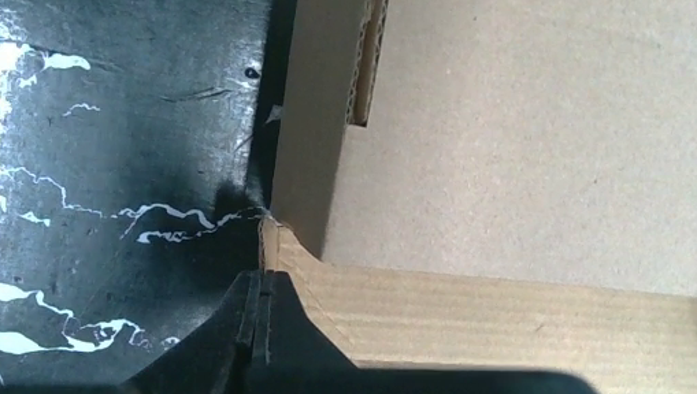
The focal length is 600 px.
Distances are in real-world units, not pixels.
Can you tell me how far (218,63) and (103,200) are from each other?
50mm

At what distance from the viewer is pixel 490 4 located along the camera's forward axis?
12.9 centimetres

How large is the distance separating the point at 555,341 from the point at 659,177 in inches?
3.00

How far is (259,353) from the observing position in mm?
89

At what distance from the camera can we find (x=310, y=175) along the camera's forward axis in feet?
0.460

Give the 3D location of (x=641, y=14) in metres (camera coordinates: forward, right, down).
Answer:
(0.142, 0.066, -0.041)

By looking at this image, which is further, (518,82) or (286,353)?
(518,82)

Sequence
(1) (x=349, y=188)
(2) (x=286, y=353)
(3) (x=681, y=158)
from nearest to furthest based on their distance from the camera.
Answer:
1. (2) (x=286, y=353)
2. (1) (x=349, y=188)
3. (3) (x=681, y=158)

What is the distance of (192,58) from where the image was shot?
0.161 m

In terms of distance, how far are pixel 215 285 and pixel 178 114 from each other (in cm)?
5.2

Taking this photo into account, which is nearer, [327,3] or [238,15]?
[327,3]

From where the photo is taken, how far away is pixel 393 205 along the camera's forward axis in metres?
0.130

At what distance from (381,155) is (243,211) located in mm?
62

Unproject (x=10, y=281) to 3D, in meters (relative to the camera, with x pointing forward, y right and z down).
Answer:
(0.155, -0.094, 0.023)

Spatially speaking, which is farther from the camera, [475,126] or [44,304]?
[44,304]

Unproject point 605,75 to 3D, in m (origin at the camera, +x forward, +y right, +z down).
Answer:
(0.141, 0.058, -0.027)

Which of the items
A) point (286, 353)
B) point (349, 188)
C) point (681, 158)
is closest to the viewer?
point (286, 353)

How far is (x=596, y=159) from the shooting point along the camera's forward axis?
0.144m

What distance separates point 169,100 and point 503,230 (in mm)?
94

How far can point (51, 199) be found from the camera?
155 mm

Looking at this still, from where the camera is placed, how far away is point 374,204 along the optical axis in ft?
0.422

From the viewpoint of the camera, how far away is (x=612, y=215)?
0.488 ft

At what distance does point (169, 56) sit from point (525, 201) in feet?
0.325
